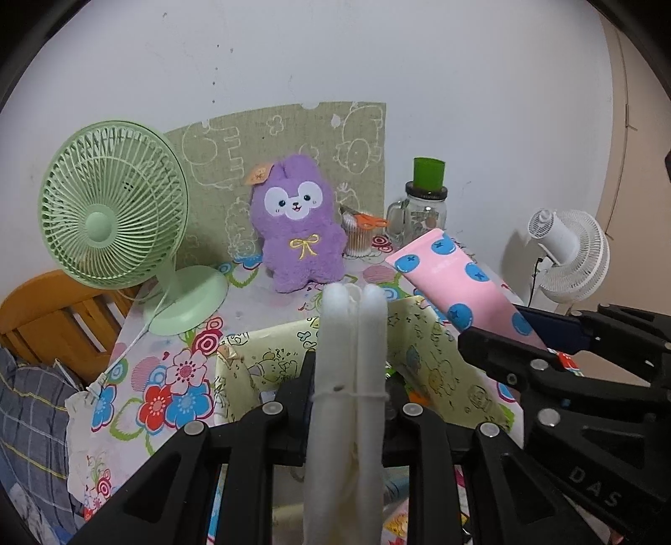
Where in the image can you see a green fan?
(113,210)

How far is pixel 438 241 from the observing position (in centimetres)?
14.9

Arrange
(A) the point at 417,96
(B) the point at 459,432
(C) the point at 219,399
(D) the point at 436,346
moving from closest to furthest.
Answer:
(B) the point at 459,432, (C) the point at 219,399, (D) the point at 436,346, (A) the point at 417,96

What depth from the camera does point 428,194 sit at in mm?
372

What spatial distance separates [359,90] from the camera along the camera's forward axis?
356 mm

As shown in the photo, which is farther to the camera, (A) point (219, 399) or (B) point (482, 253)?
(B) point (482, 253)

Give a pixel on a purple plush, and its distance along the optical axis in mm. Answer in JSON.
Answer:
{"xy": [298, 227], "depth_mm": 375}

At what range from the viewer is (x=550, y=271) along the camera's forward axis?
55.0cm

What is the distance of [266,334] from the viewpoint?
8.46 inches

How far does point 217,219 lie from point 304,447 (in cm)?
47.5

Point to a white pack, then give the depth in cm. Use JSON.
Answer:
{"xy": [349, 403], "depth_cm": 7.5}

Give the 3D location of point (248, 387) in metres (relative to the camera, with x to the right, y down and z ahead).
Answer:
(-0.086, 0.091, 0.227)

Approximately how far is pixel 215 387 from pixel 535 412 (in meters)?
0.195

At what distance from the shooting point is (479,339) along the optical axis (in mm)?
105

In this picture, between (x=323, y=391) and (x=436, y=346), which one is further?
(x=436, y=346)

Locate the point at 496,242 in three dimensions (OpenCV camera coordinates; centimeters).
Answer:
(47.9, -15.4, 66.5)

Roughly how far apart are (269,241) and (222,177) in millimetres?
164

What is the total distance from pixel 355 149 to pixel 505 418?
0.470m

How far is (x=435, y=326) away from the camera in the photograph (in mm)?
220

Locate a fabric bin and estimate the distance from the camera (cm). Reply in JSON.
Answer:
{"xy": [269, 361], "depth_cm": 23.0}

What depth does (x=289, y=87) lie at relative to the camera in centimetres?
32.9
